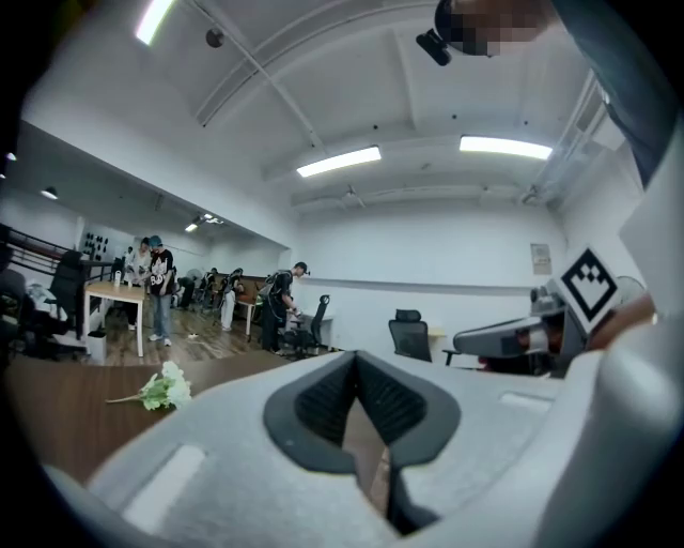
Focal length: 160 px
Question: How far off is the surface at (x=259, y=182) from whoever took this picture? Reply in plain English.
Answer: Close to 2.74 m.

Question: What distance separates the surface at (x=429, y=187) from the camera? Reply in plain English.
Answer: 2.42 m, roughly.

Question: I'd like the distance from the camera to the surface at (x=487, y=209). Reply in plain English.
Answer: I'd say 2.34 m.

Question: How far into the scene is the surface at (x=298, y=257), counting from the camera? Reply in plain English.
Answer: 3.80 m from the camera.

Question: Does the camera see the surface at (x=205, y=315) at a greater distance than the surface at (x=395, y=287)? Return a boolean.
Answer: True

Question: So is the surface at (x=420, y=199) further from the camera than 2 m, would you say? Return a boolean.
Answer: True

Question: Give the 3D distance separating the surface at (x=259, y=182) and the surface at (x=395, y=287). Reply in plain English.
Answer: The distance is about 3.36 m.

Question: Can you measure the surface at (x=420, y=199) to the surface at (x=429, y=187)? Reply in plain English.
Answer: Straight line: 0.46 m.

